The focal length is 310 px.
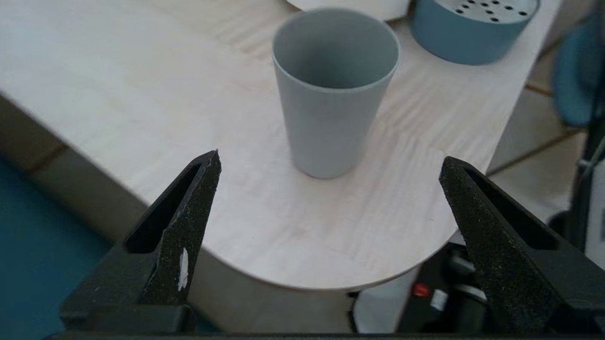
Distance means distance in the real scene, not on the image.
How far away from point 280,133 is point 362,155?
0.270 feet

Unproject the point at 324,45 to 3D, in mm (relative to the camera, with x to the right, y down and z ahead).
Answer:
(16, -94, 226)

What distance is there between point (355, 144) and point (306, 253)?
9.4 centimetres

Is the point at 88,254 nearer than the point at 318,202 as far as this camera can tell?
No

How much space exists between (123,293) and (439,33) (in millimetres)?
370

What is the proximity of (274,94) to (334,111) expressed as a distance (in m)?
0.15

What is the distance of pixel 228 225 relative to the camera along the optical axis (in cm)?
25.5

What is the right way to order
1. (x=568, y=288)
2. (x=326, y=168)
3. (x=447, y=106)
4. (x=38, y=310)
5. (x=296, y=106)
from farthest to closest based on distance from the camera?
(x=38, y=310)
(x=447, y=106)
(x=326, y=168)
(x=296, y=106)
(x=568, y=288)

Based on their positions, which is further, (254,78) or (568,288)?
(254,78)

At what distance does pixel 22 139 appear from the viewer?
3.722ft

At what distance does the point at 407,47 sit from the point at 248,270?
31.0 centimetres

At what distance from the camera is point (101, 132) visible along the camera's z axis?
30.6 cm

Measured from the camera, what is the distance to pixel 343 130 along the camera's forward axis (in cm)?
21.0

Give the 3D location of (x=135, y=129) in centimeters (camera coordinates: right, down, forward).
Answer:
(-16.8, -4.4, 30.8)

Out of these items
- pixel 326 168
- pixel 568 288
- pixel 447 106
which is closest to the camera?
pixel 568 288

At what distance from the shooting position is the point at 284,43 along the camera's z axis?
0.20 m

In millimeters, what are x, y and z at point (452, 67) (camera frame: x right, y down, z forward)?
(170, -120, 350)

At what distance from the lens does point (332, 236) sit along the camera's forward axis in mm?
250

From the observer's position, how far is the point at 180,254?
0.10 m

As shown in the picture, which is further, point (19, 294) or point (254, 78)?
point (19, 294)

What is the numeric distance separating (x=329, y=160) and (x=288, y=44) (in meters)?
0.09

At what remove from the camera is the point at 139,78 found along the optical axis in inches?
13.57

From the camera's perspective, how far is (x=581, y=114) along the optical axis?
2.408ft
